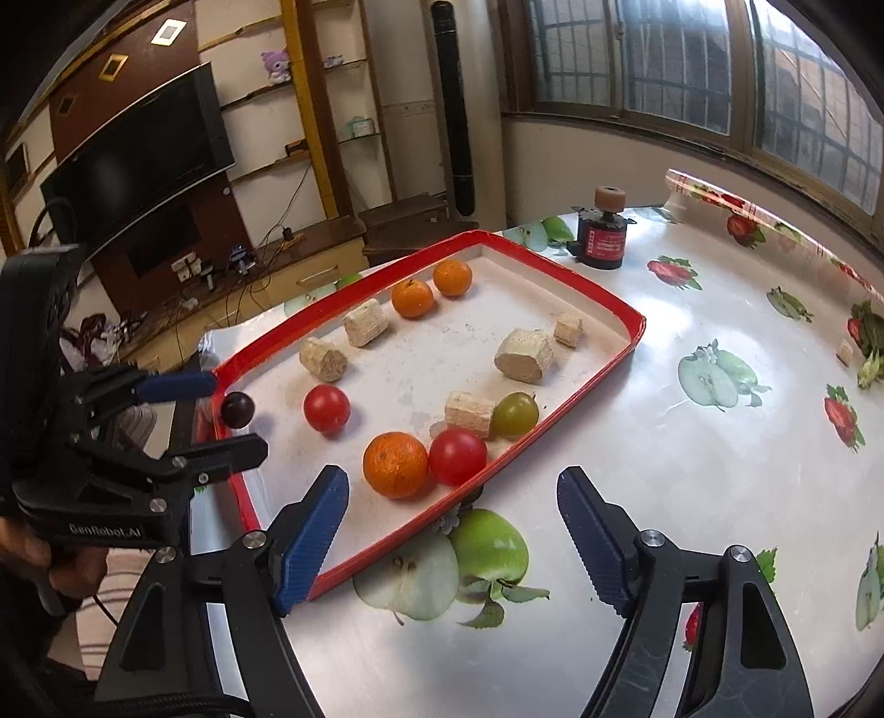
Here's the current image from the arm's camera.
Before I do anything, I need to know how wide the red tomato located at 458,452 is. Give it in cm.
around 3.2 cm
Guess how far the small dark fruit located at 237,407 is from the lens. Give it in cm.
around 20.2 cm
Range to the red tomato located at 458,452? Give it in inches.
around 6.8 in
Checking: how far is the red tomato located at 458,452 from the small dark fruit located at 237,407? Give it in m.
around 0.155 m
